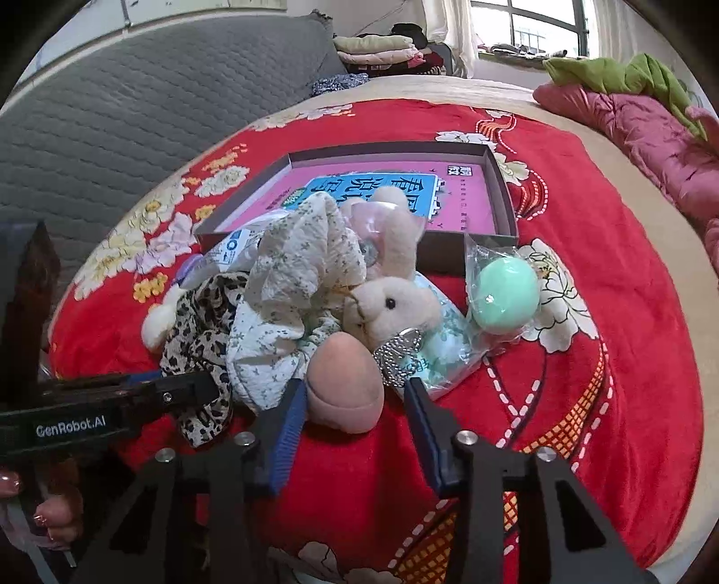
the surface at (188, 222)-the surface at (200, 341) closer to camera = The surface at (200, 341).
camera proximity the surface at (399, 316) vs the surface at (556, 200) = The surface at (399, 316).
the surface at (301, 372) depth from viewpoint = 117 millimetres.
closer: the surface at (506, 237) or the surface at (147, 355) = The surface at (506, 237).
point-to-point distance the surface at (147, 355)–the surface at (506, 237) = 295 millimetres.
